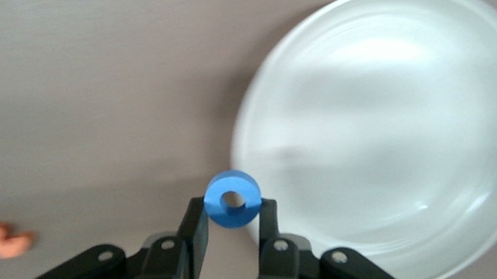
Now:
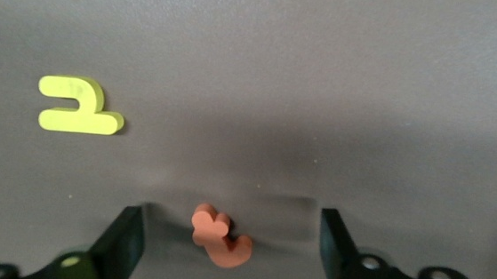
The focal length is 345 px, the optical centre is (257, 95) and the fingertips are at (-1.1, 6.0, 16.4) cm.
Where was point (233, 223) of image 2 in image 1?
[14, 226]
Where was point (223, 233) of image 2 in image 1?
[4, 234]
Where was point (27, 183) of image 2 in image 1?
out of view
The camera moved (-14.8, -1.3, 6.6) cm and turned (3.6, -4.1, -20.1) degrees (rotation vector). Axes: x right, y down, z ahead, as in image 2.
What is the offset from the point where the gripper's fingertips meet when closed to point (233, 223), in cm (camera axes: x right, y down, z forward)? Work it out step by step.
Same point in image 1: (14, 226)
Lens distortion: small
Corrected for the turn = (14, 226) rotated by (-3.6, 4.1, 20.1) degrees = (13, 158)
Parallax in x = 13 − 233 = -220 px
Pixels from centre = 13 − 257 = -244 px
Depth = (focal length × move right − pixels from centre × move ahead) ÷ parallax = (345 × (-14.8) − (-244) × 6.6) ÷ (-220) = (-5106 − (-1610.4)) ÷ (-220) = -3495.6 ÷ (-220) = 15.9 cm
Right of the camera = (x − centre x) × depth ÷ focal length = (233 − 257) × 15.9 ÷ 345 = -1.1 cm
Down from the camera = (y − centre y) × depth ÷ focal length = (223 − 95) × 15.9 ÷ 345 = 5.9 cm
From the fingertips = (right, down, depth) − fingertips = (-1.1, 5.9, 15.9) − (-1.1, 6.0, 16.4) = (0.0, -0.1, -0.5) cm
Is that point where the fingertips would close? yes
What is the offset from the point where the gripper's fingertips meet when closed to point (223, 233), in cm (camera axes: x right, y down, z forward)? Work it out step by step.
Same point in image 1: (4, 234)
Lens distortion: small
Corrected for the turn = (4, 234) rotated by (-3.6, 4.1, 20.1) degrees = (1, 162)
Parallax in x = 1 − 223 = -222 px
Pixels from centre = 1 − 257 = -256 px
Depth = (focal length × move right − pixels from centre × move ahead) ÷ parallax = (345 × (-14.8) − (-256) × 6.6) ÷ (-222) = (-5106 − (-1689.6)) ÷ (-222) = -3416.4 ÷ (-222) = 15.4 cm
Right of the camera = (x − centre x) × depth ÷ focal length = (223 − 257) × 15.4 ÷ 345 = -1.5 cm
Down from the camera = (y − centre y) × depth ÷ focal length = (233 − 95) × 15.4 ÷ 345 = 6.2 cm
From the fingertips = (right, down, depth) − fingertips = (-1.5, 6.2, 15.4) − (-1.1, 6.0, 16.4) = (-0.4, 0.2, -1.0) cm
Is that point where the fingertips would close? yes
